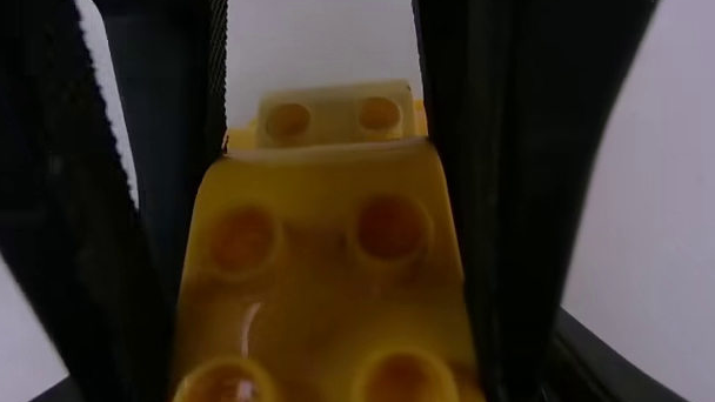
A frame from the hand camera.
In 'the yellow block located at (316, 309) is ___ the camera than the paler block located at (333, 113)', which phrase, closer to or farther from, would make the sentence right? Format: JSON Answer: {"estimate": "closer to"}
To make 'the paler block located at (333, 113) is ___ the camera than the yellow block located at (316, 309)' true, which would you put in the blank, closer to or farther from? Format: JSON Answer: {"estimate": "farther from"}
